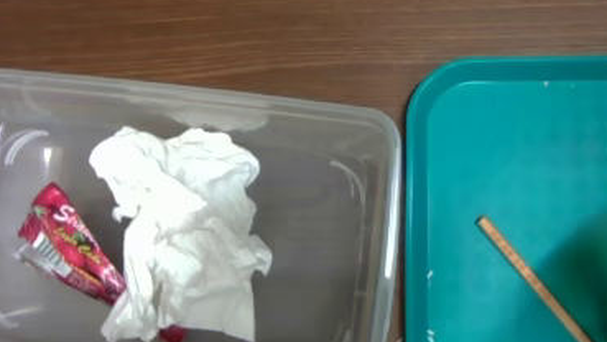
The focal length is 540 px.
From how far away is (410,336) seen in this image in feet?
1.186

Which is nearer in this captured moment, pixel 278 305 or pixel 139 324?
pixel 139 324

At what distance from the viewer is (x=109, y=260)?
370 millimetres

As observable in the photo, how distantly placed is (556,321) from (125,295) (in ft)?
0.949

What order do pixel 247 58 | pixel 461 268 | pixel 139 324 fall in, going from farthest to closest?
1. pixel 247 58
2. pixel 461 268
3. pixel 139 324

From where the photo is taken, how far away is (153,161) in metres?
0.351

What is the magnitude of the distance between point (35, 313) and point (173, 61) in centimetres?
21.2

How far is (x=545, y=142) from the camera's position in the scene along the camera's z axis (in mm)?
371

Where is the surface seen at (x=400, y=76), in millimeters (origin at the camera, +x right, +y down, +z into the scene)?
(73, -71, 399)

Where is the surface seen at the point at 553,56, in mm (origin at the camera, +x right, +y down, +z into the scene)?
(186, -86, 381)

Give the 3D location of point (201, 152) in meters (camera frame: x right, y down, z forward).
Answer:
(-0.068, -0.013, 0.375)

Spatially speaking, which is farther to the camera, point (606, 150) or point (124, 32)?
point (124, 32)

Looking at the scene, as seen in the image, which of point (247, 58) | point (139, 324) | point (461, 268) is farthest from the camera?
point (247, 58)

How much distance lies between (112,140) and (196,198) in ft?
0.204

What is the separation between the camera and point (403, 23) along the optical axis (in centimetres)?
40.4

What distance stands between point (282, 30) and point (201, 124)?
0.339 feet

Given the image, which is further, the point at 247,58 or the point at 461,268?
the point at 247,58

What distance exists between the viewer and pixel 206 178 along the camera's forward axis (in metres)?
0.371

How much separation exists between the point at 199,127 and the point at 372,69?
0.133 metres

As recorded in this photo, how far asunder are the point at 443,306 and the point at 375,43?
20.1cm

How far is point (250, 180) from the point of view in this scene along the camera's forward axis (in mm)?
391

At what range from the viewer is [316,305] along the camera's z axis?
1.249 ft

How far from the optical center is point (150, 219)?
0.339 metres
